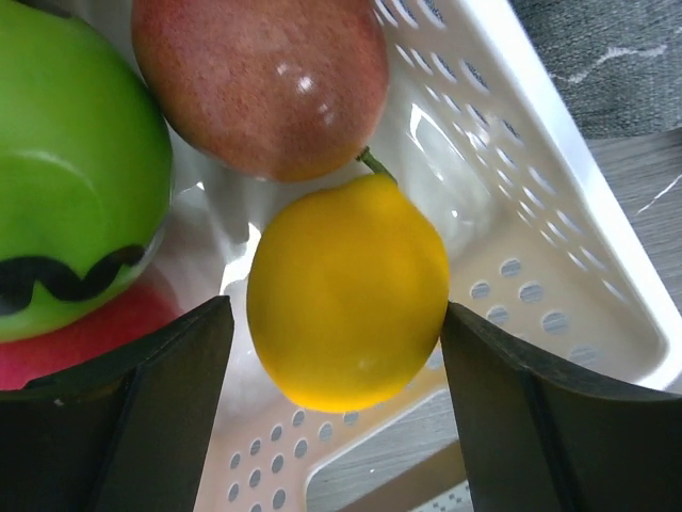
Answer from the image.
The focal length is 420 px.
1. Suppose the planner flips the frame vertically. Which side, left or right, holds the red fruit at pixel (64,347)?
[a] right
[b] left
b
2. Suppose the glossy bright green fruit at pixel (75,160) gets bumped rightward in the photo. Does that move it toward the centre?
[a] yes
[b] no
a
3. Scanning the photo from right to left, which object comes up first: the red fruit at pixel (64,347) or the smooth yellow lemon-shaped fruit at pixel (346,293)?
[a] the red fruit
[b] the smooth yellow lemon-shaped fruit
b
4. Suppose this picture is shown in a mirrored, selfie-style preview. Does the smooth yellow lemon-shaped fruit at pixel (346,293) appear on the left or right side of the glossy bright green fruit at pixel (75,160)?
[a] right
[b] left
b
